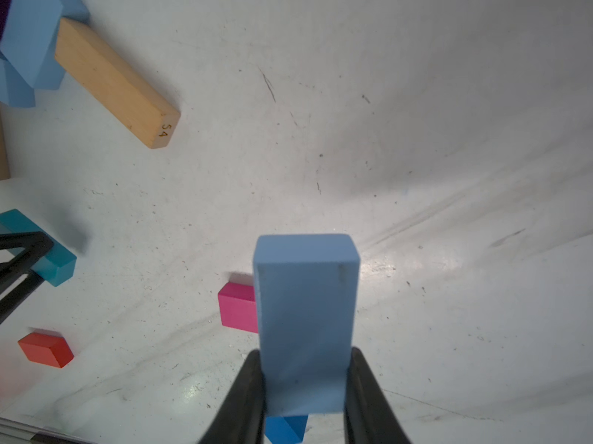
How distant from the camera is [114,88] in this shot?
14.6 cm

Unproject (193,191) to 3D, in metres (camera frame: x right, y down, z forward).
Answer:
(-0.069, -0.019, 0.173)

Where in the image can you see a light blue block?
(305, 319)

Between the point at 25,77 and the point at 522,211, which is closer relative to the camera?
the point at 522,211

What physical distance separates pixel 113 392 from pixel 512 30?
462mm

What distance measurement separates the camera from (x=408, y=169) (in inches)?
5.08

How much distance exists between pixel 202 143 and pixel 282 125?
0.054m

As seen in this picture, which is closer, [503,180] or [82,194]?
[503,180]

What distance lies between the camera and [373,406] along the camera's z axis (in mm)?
66

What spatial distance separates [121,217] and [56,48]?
0.104m

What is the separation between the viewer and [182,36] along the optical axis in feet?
0.457

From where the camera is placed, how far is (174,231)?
0.192 m

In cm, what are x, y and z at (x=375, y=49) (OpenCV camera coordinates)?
(3.8, -7.6, 11.6)

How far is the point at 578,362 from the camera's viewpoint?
136 millimetres

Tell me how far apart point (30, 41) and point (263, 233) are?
173 millimetres

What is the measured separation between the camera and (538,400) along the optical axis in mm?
151

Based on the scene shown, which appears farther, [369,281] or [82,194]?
[82,194]

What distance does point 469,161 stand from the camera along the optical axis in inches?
4.70
